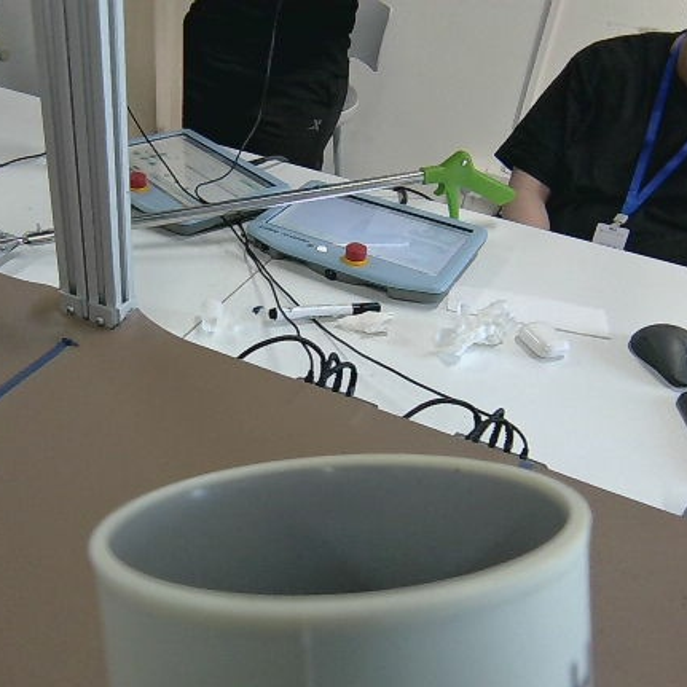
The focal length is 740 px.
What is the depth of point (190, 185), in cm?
112.8
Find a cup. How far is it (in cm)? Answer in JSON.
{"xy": [364, 609], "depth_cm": 10.1}
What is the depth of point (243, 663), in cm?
10.4
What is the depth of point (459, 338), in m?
0.891
